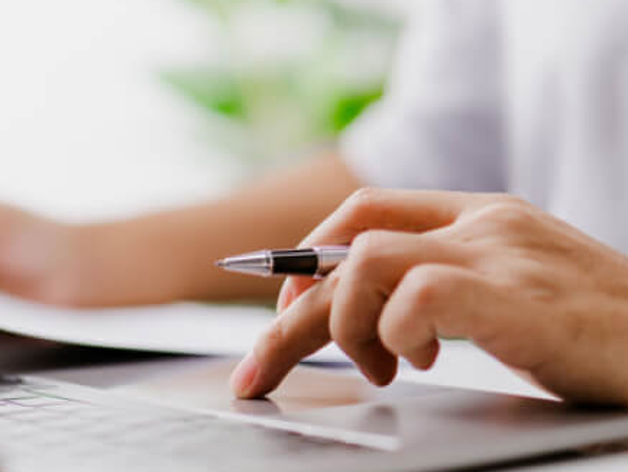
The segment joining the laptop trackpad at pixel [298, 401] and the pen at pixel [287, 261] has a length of 0.05 metres.
